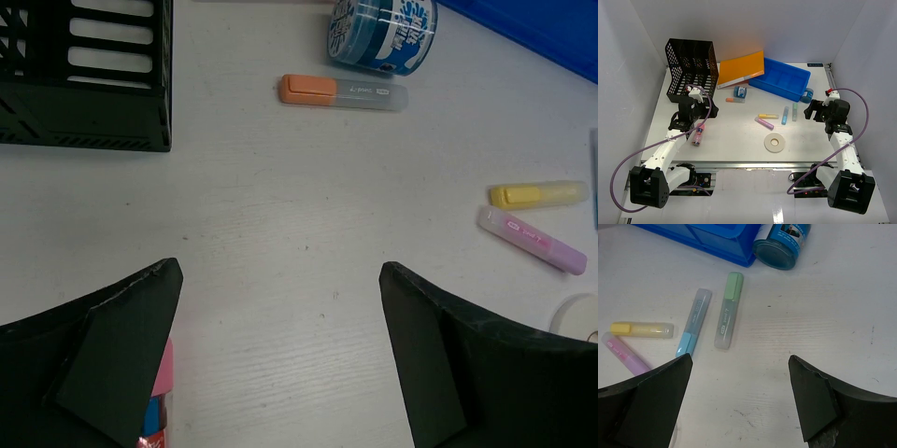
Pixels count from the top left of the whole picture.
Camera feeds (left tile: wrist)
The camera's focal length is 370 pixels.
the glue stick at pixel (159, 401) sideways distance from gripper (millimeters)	76 to the left
